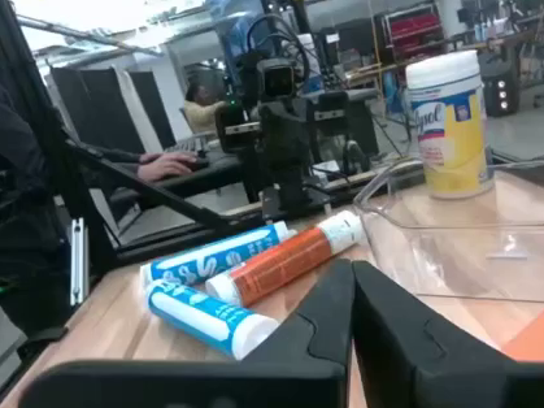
Given the surface at (408, 3) and the surface at (148, 325), the farther one from the lens is the surface at (408, 3).
From the viewpoint of this photo, the surface at (512, 70) is 13.6 feet away.
The surface at (444, 29) lies at roughly 14.1 feet from the camera.
The camera sees the surface at (57, 116) at a depth of 2.4 feet.
The z-distance from the camera to the surface at (531, 52) is 13.2 feet.
The surface at (148, 325) and the surface at (57, 116) are 1.3 feet apart.
